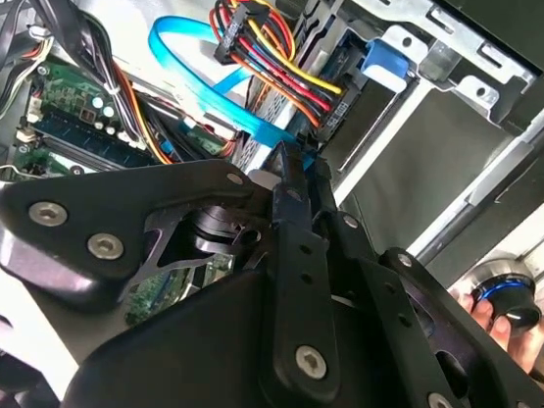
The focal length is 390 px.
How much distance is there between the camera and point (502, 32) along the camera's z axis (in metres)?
0.12

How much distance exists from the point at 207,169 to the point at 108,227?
40 mm

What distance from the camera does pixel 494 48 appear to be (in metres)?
0.13

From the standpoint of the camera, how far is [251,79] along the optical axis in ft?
0.90

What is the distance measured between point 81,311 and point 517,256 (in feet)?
1.48

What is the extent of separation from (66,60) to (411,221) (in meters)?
0.27

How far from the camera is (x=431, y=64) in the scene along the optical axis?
5.69 inches

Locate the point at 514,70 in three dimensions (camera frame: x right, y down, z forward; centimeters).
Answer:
(8.3, -4.6, 13.0)

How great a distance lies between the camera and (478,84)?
143 mm

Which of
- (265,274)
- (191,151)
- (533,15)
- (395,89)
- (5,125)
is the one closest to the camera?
(265,274)

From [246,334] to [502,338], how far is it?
0.39 meters

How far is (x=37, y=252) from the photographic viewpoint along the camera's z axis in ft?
0.21

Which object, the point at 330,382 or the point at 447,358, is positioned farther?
the point at 447,358

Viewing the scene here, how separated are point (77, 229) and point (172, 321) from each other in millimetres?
24

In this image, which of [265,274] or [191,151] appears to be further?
[191,151]

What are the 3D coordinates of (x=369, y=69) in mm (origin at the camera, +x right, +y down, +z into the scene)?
(35, -48, 137)

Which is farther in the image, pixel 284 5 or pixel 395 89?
pixel 395 89

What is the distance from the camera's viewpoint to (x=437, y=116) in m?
0.24

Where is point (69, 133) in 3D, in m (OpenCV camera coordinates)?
(-0.151, -0.052, 0.285)

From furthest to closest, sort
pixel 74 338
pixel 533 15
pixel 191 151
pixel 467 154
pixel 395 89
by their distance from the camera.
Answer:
pixel 191 151, pixel 467 154, pixel 395 89, pixel 533 15, pixel 74 338

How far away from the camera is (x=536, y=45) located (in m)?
0.12

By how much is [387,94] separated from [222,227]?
0.292ft

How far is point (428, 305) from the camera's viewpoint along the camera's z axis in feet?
0.35
